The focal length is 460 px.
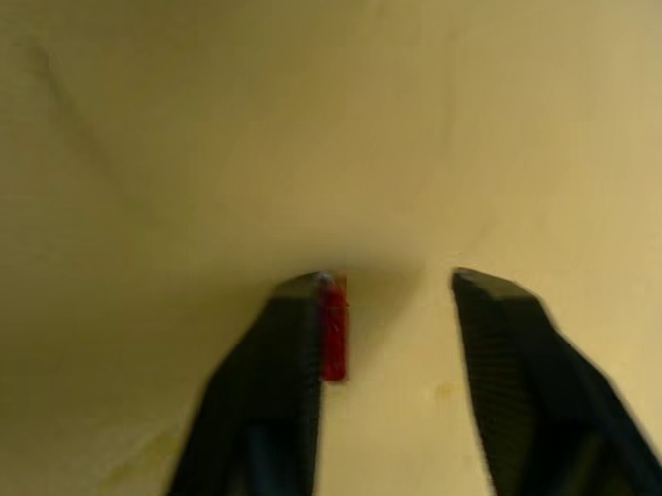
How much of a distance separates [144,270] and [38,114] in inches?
1.13

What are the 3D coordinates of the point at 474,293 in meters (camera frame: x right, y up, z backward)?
(0.027, -0.009, -0.087)

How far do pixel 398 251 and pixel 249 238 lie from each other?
0.121 feet

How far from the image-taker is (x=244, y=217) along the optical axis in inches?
3.43

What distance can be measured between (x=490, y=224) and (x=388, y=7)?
0.060 m

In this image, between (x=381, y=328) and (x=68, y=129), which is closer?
(x=68, y=129)

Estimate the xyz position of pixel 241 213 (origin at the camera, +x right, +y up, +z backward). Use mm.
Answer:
(-17, 7, -87)

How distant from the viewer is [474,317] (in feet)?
0.285

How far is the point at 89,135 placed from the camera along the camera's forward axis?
0.074 m

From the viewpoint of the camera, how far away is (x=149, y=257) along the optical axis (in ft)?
0.259

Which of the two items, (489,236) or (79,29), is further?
(489,236)

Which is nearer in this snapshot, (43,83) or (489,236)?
(43,83)

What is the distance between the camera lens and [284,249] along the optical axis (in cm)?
9.3

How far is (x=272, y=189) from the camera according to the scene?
0.090 metres

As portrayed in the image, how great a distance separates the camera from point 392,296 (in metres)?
0.107

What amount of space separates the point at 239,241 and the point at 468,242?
0.202ft

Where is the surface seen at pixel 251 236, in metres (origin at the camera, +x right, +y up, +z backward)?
(-0.015, 0.002, -0.089)

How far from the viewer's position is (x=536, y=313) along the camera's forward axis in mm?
72

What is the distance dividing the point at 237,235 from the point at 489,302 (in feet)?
0.155

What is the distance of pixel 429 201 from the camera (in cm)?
11.1

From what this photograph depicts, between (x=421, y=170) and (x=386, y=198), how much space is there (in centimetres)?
1.2
